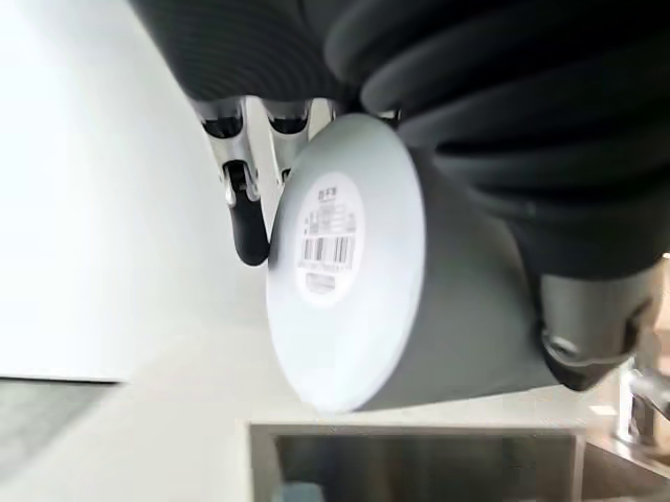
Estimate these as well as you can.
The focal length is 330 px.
camera-to-surface at 386,294 distance (mm): 76
camera-to-surface at 590,297 distance (mm): 67
camera-to-surface at 576,218 distance (mm): 53
camera-to-surface at 526,104 distance (mm): 47
camera-to-surface at 306,152 distance (mm): 113
camera-to-surface at 320,405 distance (mm): 95
sensor-to-surface at 373,167 distance (mm): 80
the surface at 306,152 ↔ the surface at 386,294 distance (mm): 64
